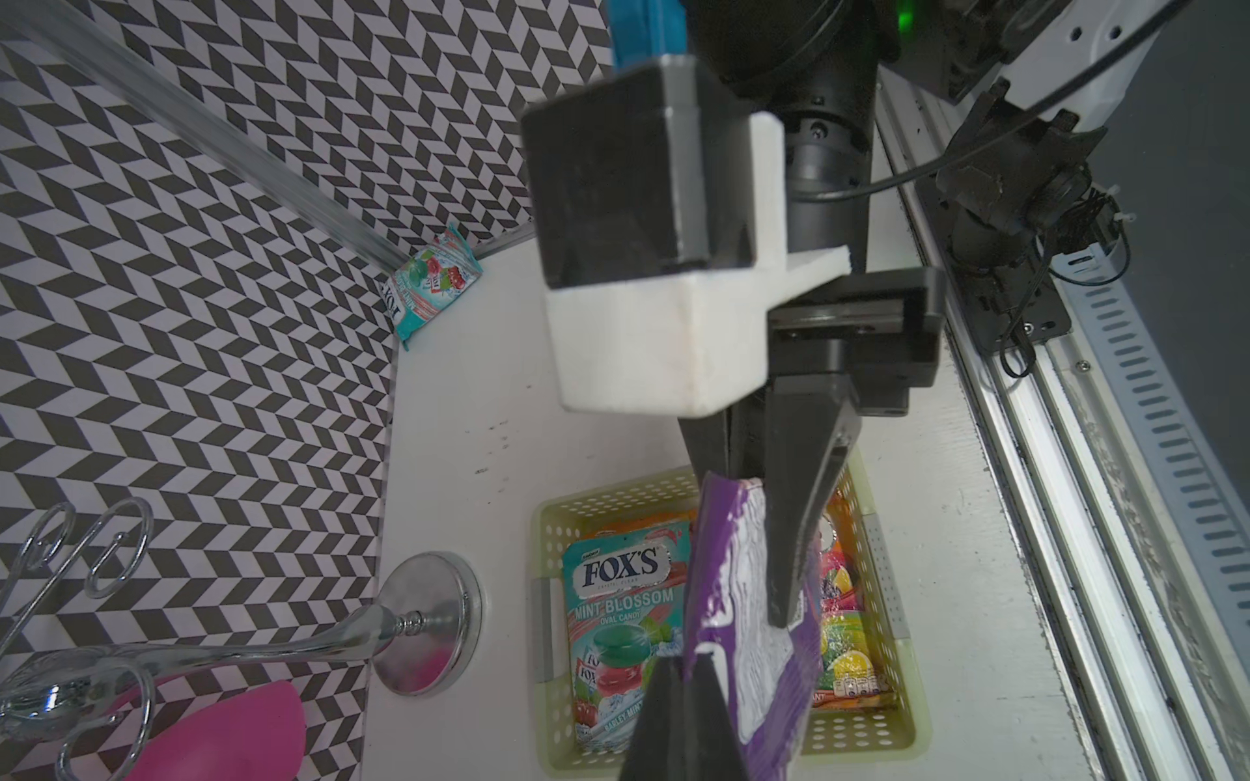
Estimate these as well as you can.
> How long is the teal candy bag located at (431, 280) in reality? [inches]
5.6 in
> Set the gripper width for the teal candy bag located at (431, 280): how wide is it? [inches]
3.4 in
> What distance separates the teal candy bag located at (431, 280) from the camera? [inches]
23.8 in
